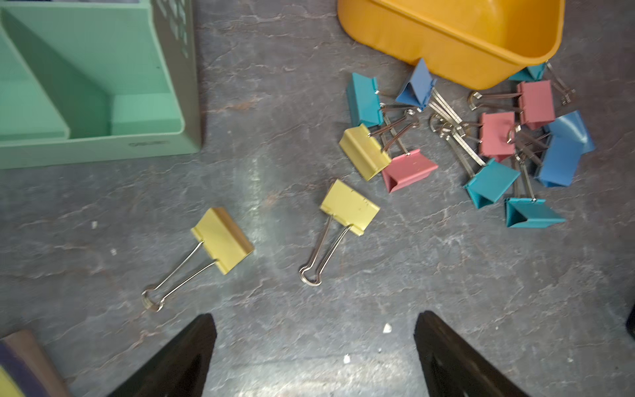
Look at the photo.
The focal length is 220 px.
The blue clip at pixel 362,95: how far in front of the fingers, along the direction the hand points? (in mm) No need to be exact. Number only.
198

How far are you from the teal binder clip at pixel 530,214? Measure from the fingertips. (in mm) No need to be exact. Number only.
294

Left/right offset of the blue clip at pixel 362,95 with respect to the end effector? (in mm) No need to be exact. Number only. Count right as positive.
51

